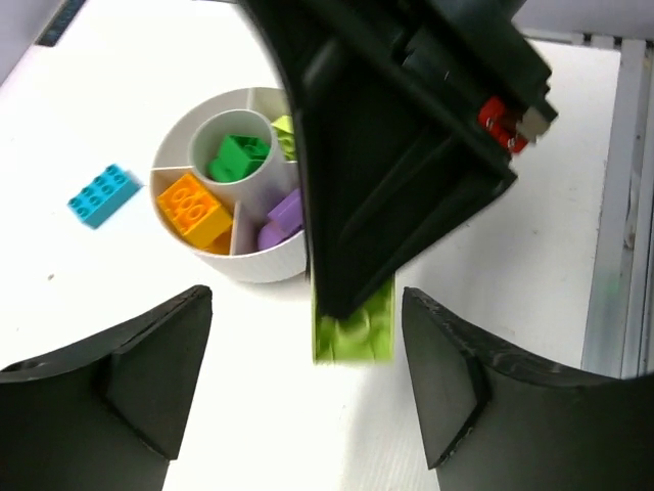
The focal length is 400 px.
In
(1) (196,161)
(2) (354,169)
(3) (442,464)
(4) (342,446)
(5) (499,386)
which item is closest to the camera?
(5) (499,386)

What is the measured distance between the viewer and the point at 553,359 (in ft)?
1.018

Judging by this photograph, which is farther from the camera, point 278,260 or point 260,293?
point 260,293

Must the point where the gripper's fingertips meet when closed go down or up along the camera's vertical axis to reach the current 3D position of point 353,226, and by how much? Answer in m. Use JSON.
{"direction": "up", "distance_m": 0.024}

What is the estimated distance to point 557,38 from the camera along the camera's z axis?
1.441 feet

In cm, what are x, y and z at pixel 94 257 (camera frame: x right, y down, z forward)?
(-22.6, 0.8, 40.1)

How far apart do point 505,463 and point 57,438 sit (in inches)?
2.92

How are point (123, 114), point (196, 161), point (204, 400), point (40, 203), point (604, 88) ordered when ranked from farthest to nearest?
point (123, 114) → point (40, 203) → point (604, 88) → point (204, 400) → point (196, 161)

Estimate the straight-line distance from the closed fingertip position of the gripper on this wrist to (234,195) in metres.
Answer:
0.151

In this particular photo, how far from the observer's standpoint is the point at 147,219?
0.408 metres

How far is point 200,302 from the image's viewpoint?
0.446ft

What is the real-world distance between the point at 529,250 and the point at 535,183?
2.60 inches

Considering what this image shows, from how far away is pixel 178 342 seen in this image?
0.115 meters

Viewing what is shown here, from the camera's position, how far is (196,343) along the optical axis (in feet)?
0.437

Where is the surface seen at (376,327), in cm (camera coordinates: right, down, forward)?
(2.3, 3.1, 15.9)

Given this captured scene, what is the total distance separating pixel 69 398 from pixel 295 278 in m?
0.297

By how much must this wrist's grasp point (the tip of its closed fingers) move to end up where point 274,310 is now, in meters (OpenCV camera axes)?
(-0.034, 0.037, 0.206)

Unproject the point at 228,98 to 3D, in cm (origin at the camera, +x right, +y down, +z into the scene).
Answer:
(-7.6, -12.5, 33.3)

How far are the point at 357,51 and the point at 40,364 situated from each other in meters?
0.097

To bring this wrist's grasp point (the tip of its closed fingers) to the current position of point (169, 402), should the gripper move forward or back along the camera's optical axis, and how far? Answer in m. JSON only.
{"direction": "back", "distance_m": 0.041}

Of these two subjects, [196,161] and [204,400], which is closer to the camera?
[196,161]

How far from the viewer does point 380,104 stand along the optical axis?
114 millimetres

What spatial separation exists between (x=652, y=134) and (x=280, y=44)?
432mm

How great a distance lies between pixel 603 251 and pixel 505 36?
31.7 centimetres

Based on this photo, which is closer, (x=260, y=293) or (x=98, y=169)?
(x=260, y=293)

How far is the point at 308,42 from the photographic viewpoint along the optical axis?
0.330ft

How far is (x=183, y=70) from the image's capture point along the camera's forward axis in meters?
0.476
